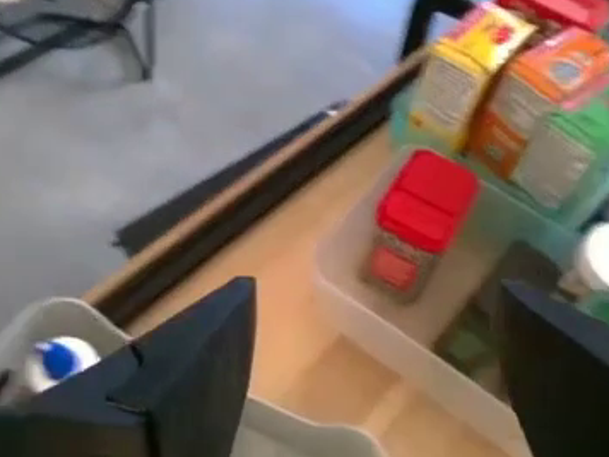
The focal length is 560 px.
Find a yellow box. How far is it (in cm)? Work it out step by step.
Location: (474, 48)
Endpoints: (425, 133), (501, 9)
Apparent size = √((501 - 425)² + (133 - 9)²) = 145 px
True size ≈ 9.5 cm
Distance from the camera = focal length · true size / apparent size = 560 · 9.5 / 145 = 36.7 cm
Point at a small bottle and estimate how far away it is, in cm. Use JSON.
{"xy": [64, 355], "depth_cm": 23.9}
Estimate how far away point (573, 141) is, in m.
0.322
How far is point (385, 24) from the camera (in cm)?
187.6
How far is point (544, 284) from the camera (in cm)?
30.4
